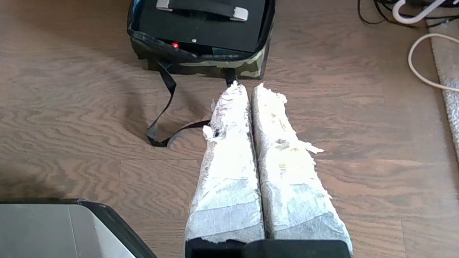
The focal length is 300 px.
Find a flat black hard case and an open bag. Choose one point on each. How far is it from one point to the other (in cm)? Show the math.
Flat black hard case: pixel (202, 11), depth ≈ 63.1 cm
Open bag: pixel (245, 66), depth ≈ 62.6 cm
Difference in the image plane ≈ 14.6 cm
Depth difference = 63.1 - 62.6 = 0.5 cm
Distance = sqrt(difference in the image plane^2 + depth difference^2) = sqrt(14.6^2 + 0.5^2) = 14.6 cm
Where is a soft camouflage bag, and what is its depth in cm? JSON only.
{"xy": [203, 64], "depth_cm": 61.2}
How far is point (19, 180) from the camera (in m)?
0.701
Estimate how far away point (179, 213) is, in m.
0.665
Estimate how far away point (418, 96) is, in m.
0.716
